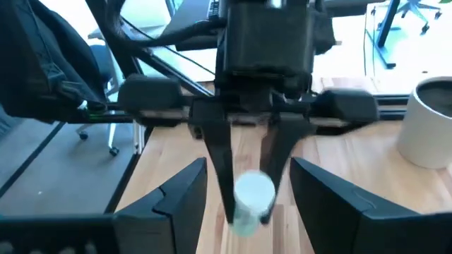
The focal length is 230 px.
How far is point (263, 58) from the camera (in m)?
0.136
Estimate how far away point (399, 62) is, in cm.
204.2
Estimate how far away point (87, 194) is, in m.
1.461
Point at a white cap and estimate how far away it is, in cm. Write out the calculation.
Location: (253, 186)
Endpoints: (236, 180), (272, 201)
Size in the image = sqrt((272 - 236)**2 + (201 - 180)**2) = 42 px
Real size ~ 2.6 cm
Depth = focal length * real size / size in the image = 230 * 2.6 / 42 = 14.2 cm
